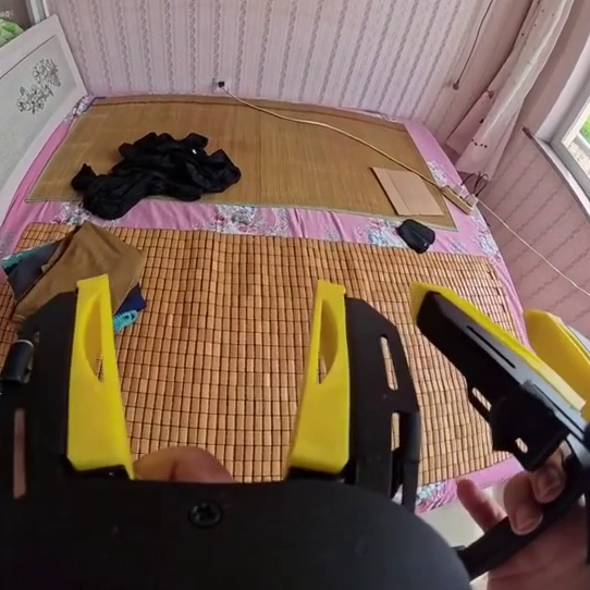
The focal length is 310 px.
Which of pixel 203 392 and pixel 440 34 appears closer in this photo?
pixel 203 392

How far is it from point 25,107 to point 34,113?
7.6 cm

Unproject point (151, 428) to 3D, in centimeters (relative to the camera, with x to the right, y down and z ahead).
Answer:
(-35.4, 35.7, 69.9)

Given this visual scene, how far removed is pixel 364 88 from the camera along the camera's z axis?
1699mm

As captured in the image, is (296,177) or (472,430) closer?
(472,430)

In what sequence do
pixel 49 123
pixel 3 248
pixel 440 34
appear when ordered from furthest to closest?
pixel 440 34
pixel 49 123
pixel 3 248

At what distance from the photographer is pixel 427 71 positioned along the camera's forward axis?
5.294 feet

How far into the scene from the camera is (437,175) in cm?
164.1

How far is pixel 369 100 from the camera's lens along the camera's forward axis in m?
1.782

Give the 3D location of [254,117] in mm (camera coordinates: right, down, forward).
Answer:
(-183, -960, 1486)

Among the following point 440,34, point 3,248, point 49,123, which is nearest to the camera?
point 3,248

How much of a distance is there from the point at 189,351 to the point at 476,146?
7.353 feet

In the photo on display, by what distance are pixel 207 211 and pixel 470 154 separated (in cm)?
192.4

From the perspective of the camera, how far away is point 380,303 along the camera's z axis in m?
1.097

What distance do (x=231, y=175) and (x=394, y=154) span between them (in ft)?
3.290

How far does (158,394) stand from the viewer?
0.745 m

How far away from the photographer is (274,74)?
1.538 metres

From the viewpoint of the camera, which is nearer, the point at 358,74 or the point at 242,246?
the point at 242,246

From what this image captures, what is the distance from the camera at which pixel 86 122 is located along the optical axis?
1193 mm

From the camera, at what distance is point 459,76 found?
164.9 centimetres

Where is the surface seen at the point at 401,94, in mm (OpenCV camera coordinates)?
(780, -1287, 1756)

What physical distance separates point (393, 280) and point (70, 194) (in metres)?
1.333

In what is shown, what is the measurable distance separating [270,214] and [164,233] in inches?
16.13
